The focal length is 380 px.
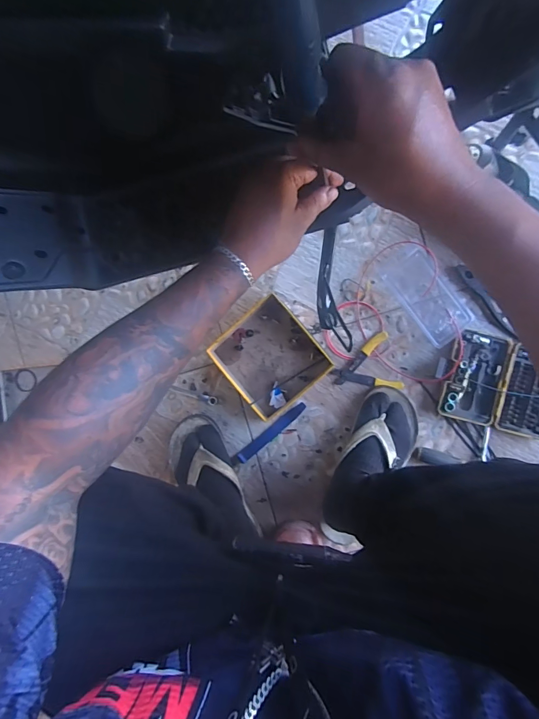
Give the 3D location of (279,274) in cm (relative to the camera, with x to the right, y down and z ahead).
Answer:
(1.8, -15.8, 71.3)

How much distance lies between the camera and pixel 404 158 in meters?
0.246

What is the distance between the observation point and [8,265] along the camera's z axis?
14.66 inches

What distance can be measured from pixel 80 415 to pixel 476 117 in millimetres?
418

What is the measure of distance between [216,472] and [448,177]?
56.7cm

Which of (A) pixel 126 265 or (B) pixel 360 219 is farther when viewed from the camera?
(B) pixel 360 219

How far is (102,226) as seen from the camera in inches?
17.28

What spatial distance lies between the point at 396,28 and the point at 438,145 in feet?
0.762

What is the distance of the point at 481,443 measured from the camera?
2.218 ft

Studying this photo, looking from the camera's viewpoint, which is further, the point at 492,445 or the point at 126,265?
the point at 492,445

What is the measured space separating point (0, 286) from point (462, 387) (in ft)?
2.190

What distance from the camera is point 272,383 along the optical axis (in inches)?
27.92

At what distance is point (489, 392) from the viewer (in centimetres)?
65.8

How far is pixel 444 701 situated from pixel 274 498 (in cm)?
53.3

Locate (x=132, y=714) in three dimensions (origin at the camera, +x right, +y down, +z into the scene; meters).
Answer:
(-0.080, 0.207, 0.224)

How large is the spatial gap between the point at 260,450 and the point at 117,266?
1.377 feet

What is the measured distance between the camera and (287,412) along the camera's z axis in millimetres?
706

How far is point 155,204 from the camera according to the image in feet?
1.454

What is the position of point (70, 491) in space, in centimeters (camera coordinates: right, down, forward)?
(-14.1, 9.4, 27.2)

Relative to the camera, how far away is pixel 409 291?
687 millimetres

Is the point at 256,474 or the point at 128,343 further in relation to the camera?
the point at 256,474

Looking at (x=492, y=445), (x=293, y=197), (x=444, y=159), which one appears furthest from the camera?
(x=492, y=445)

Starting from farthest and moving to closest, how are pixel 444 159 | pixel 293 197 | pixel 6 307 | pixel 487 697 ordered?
pixel 6 307
pixel 293 197
pixel 444 159
pixel 487 697
